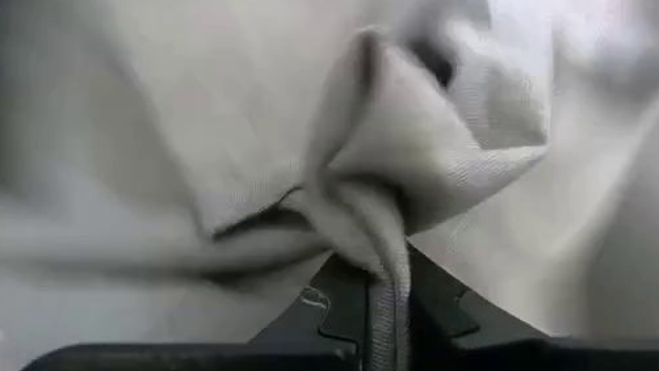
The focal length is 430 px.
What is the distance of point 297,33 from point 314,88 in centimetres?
2.3

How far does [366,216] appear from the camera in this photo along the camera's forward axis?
0.332 feet

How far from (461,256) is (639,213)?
0.080m

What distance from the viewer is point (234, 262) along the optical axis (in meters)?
0.133

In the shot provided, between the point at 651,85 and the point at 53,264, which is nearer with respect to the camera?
the point at 53,264

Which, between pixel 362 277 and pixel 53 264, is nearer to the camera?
pixel 362 277

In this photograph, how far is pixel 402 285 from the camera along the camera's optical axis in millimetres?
80

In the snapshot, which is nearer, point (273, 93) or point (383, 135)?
point (383, 135)

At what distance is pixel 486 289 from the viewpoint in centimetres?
14.4

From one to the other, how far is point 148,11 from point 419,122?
0.106 m

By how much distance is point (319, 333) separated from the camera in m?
0.059

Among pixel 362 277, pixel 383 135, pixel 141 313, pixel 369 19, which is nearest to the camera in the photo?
pixel 362 277

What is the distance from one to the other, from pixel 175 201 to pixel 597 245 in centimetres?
15.2

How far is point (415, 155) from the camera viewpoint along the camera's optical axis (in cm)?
10.3

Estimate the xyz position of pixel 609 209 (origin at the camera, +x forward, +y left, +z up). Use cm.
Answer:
(16.0, -10.8, -0.9)

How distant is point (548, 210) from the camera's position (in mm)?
154

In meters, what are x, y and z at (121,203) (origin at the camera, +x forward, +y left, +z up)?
(0.134, 0.065, -0.006)

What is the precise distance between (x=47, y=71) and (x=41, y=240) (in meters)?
0.057

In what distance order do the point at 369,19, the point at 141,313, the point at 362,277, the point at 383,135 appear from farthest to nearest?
the point at 369,19 → the point at 141,313 → the point at 383,135 → the point at 362,277

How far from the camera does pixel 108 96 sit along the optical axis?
5.58 inches

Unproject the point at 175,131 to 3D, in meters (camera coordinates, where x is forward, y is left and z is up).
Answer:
(0.141, 0.050, 0.018)

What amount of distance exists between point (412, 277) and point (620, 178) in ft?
0.430

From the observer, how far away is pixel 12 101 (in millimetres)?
139
